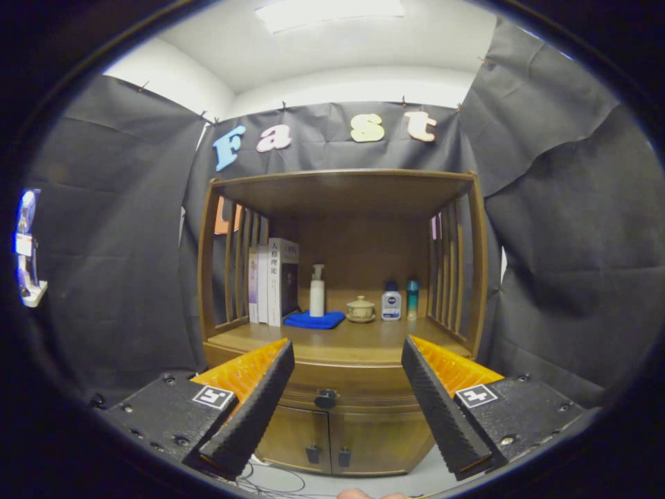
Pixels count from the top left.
Which object, the dark round knob at pixel (325, 398) or the small lidded pot at pixel (361, 309), has more distance to the camera? Answer in a sentence.

Looking at the dark round knob at pixel (325, 398) and the small lidded pot at pixel (361, 309), the one further back is the small lidded pot.

Need depth of the top shelf at pixel (343, 184) from the camera. Answer in a sentence.

Seen from the camera, the top shelf at pixel (343, 184) lies at a depth of 43.7 centimeters.

Is the camera closer to the blue cloth at pixel (312, 322) than to the white pump bottle at pixel (316, 291)? (yes/no)

Yes.

I need the actual distance from pixel (247, 337) to pixel (274, 196), not the on-screen one. Answer in a sentence.

The straight-line distance between pixel (247, 337) and pixel (274, 196) is 38.7 centimeters.

does pixel (418, 134) exceed 250 centimeters in distance from the camera
(yes/no)

No.

How far away does pixel (210, 119) sit from the point where this was shot? Answer in a sentence.

The distance from the camera to pixel (210, 119) is 127.8 centimeters.

